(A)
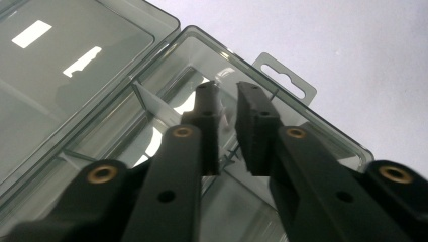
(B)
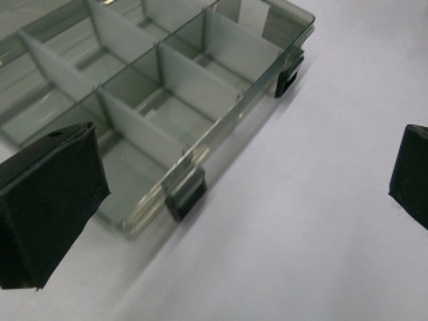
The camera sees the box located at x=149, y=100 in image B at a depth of 0.208 metres.
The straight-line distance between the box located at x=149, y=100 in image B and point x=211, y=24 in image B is 0.070 metres.
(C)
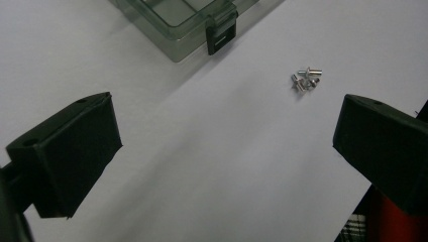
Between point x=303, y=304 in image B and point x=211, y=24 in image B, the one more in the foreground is point x=303, y=304 in image B.
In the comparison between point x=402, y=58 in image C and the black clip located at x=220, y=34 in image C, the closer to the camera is the black clip located at x=220, y=34 in image C.
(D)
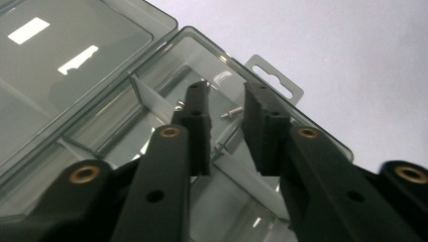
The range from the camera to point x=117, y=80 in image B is 0.169 metres.
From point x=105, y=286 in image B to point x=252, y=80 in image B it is 0.168 metres.
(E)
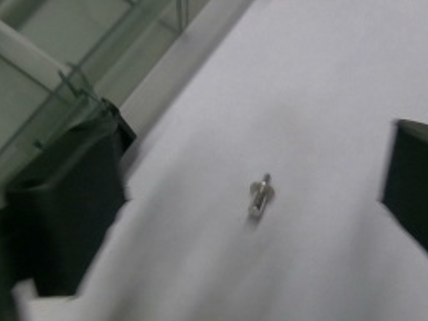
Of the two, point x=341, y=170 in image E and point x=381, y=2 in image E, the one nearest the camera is point x=341, y=170 in image E.
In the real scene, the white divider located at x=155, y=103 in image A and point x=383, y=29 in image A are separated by 0.224 metres, point to point.
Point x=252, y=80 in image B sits 0.222 metres from the camera.
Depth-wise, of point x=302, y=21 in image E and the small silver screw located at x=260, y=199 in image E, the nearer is the small silver screw located at x=260, y=199 in image E.
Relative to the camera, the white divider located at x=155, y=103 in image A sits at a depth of 0.114 metres.
